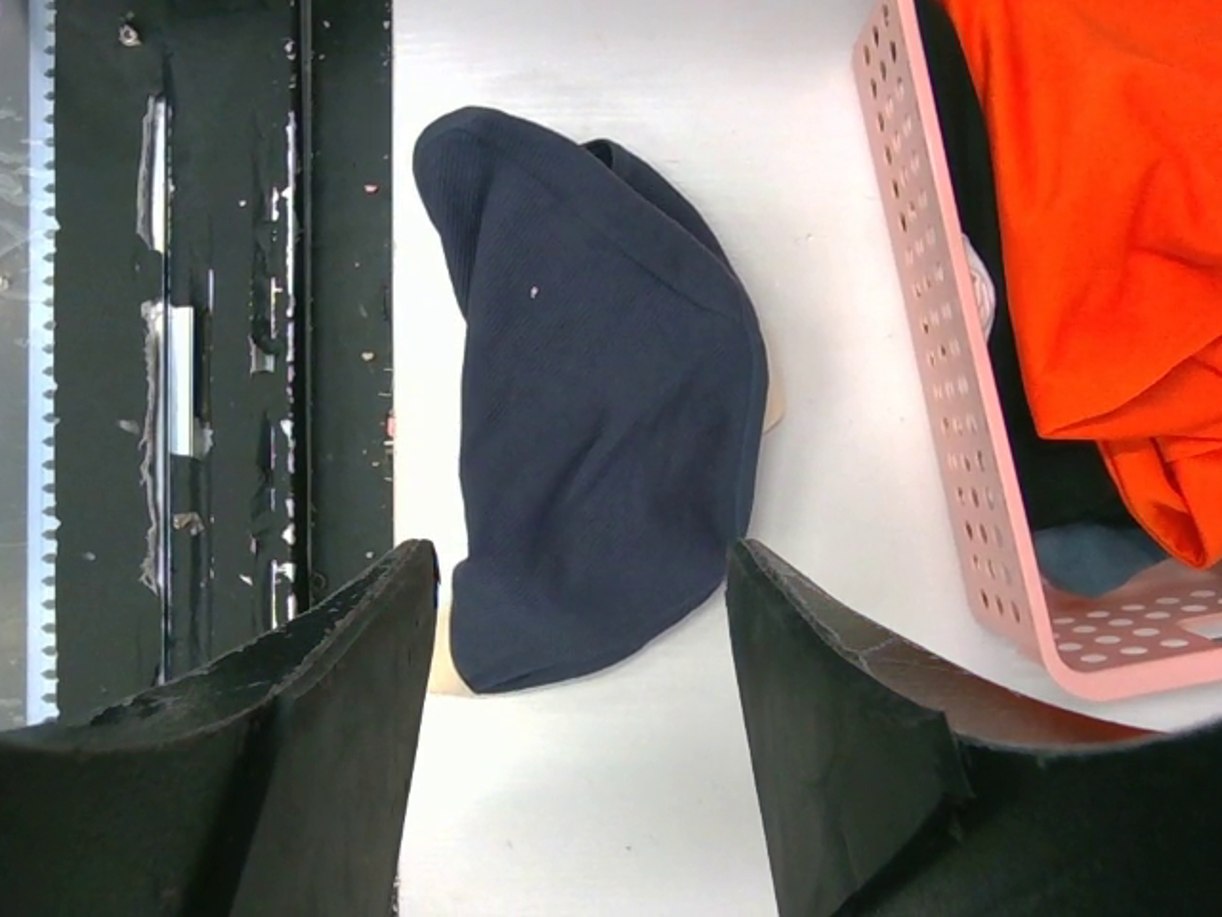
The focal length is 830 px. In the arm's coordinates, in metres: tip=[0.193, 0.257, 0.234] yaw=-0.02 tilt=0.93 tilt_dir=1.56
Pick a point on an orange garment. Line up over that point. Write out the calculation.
Orange garment: at (1196, 119)
Going straight down, the gripper lands at: (593, 523)
Offset right in the picture ≈ 0.200 m
Offset up in the picture ≈ 0.135 m
Picture right, in the arm's axes = (cos(yaw), sin(yaw)) = (cos(-0.02), sin(-0.02)) = (1.000, -0.020)
Picture up, in the arm's axes = (-sin(yaw), cos(yaw)) = (0.020, 1.000)
Move = offset right × picture right + offset up × picture up = 0.200 × (1.000, -0.020) + 0.135 × (0.020, 1.000) = (0.203, 0.131) m
Goal = tip + move = (0.193, 0.257) + (0.203, 0.131) = (0.396, 0.388) m
Distance to move = √(0.203² + 0.131²) = 0.242 m
Lined up before moving (within 0.02 m)? 0.242 ≥ 0.02, so no
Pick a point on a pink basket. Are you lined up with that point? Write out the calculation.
Pink basket: at (1123, 648)
Going straight down, the gripper lands at: (593, 523)
Offset right in the picture ≈ 0.193 m
Offset up in the picture ≈ -0.044 m
Picture right, in the arm's axes = (cos(yaw), sin(yaw)) = (cos(-0.02), sin(-0.02)) = (1.000, -0.020)
Picture up, in the arm's axes = (-sin(yaw), cos(yaw)) = (0.020, 1.000)
Move = offset right × picture right + offset up × picture up = 0.193 × (1.000, -0.020) + (-0.044) × (0.020, 1.000) = (0.192, -0.048) m
Goal = tip + move = (0.193, 0.257) + (0.192, -0.048) = (0.385, 0.209) m
Distance to move = √(0.192² + (-0.048)²) = 0.198 m
Lined up (within 0.02 m)? 0.198 ≥ 0.02, so no
